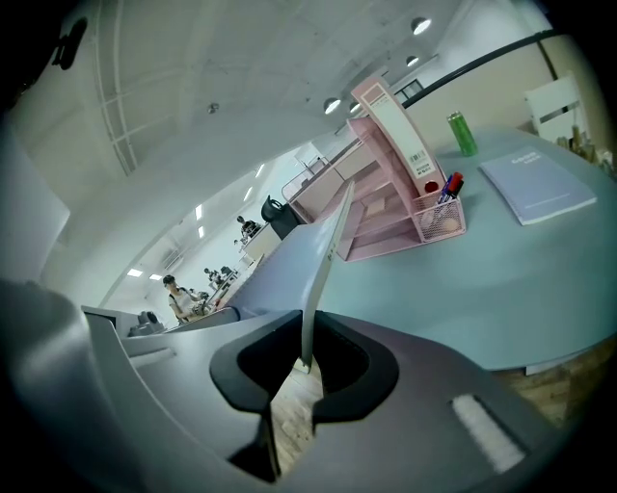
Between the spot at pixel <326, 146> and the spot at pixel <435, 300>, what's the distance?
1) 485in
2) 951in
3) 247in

3

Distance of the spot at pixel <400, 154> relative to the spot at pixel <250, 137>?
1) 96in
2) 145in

2

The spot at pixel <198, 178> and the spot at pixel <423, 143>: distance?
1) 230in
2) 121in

2

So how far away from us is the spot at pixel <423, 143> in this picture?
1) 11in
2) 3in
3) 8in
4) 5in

3

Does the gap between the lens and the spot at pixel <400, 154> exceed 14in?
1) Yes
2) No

2

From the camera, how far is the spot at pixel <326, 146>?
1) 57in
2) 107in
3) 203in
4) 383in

3

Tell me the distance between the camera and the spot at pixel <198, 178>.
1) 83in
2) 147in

1

